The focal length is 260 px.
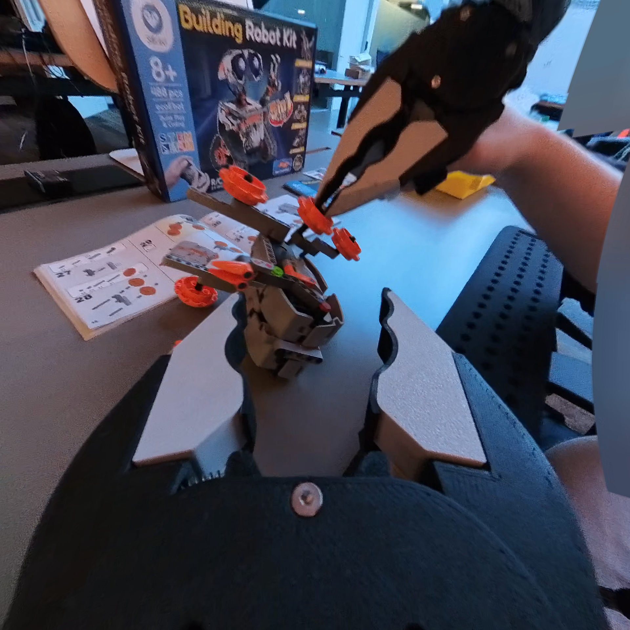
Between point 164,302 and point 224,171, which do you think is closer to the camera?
point 224,171

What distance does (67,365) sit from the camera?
8.02 inches

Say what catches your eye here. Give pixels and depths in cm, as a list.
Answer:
- desk [68, 375]: 19.8 cm
- grey brick-built model [289, 320]: 17.2 cm

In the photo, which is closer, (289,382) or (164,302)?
(289,382)

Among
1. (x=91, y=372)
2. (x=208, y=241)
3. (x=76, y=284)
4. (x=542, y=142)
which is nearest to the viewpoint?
(x=91, y=372)

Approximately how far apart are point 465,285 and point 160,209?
44.9 centimetres

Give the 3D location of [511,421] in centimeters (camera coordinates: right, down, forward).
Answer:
(5.1, 2.7, 6.8)

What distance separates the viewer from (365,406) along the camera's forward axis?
212 mm

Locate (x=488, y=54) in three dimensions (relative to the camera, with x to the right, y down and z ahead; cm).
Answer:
(11.0, -16.6, 16.8)

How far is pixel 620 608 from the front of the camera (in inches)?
5.70

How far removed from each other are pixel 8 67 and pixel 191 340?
1.751 meters

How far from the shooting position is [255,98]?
42.2 centimetres

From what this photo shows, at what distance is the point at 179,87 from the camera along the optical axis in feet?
1.116

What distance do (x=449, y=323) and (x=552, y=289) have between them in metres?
0.180

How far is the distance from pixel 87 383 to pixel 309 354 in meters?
0.166

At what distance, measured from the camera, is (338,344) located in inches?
9.98

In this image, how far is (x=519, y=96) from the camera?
1.375 meters

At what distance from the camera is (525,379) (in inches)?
8.92
